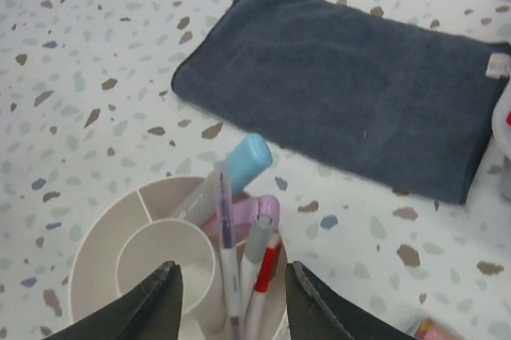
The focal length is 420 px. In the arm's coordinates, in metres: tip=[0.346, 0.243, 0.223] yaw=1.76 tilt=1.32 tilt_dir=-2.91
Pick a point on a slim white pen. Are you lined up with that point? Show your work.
Slim white pen: pixel (254, 316)
Going straight down, the gripper lands at: (266, 334)
Error right in the picture ≈ -0.007 m
Error up in the picture ≈ 0.012 m
Picture right, in the arm's axes = (cos(yaw), sin(yaw)) = (cos(1.76), sin(1.76)) = (-0.188, 0.982)
Picture up, in the arm's axes = (-sin(yaw), cos(yaw)) = (-0.982, -0.188)
Move = error right · picture right + error up · picture up = -0.007 · (-0.188, 0.982) + 0.012 · (-0.982, -0.188) = (-0.010, -0.009) m
Target = tip + move = (0.346, 0.243) + (-0.010, -0.009) = (0.336, 0.234) m
Length of the move = √((-0.010)² + (-0.009)²) = 0.013 m
Lined up (within 0.02 m)? 0.013 < 0.02, so yes
